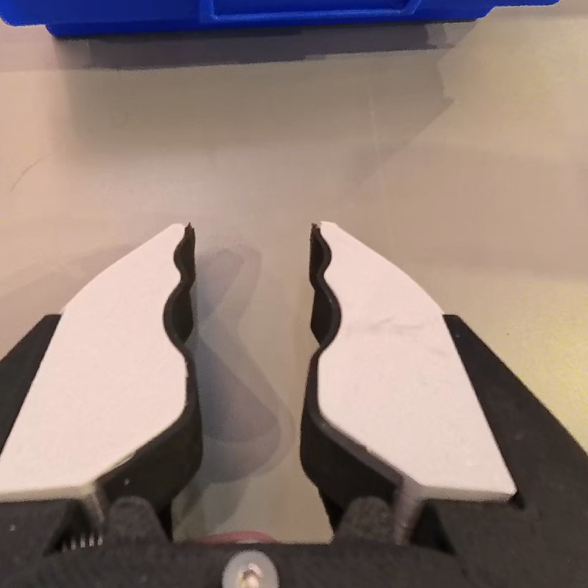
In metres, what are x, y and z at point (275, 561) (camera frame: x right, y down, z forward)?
(-0.003, 0.030, 0.053)

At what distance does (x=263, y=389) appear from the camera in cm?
15.1

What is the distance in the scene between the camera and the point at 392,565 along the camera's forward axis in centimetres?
5.3

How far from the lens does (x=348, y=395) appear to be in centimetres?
7.7

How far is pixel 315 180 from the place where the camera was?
0.564 feet

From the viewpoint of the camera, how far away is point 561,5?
0.221m

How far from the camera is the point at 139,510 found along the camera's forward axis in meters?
0.058

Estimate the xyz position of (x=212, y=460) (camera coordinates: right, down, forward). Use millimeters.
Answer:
(-27, 51, 143)

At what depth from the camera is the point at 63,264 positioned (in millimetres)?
145

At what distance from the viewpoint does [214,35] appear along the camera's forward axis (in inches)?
6.95

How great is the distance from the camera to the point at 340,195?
173 millimetres
